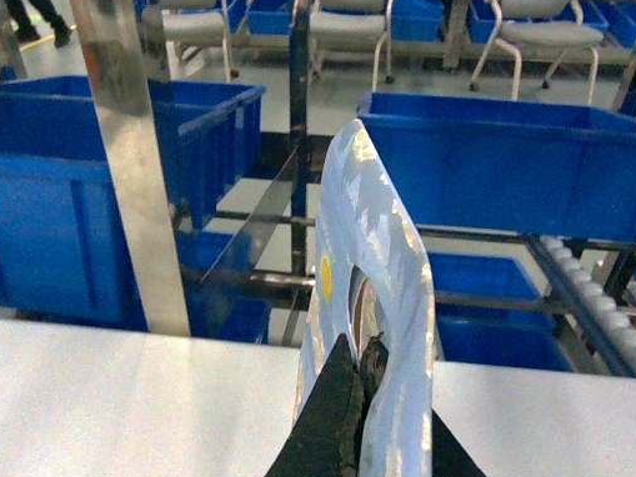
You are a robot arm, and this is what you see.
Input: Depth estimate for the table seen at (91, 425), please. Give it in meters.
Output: 0.353
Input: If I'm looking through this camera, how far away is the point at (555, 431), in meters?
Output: 0.355
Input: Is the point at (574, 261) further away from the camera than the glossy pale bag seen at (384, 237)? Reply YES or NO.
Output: YES.
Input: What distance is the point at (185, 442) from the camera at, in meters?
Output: 0.344
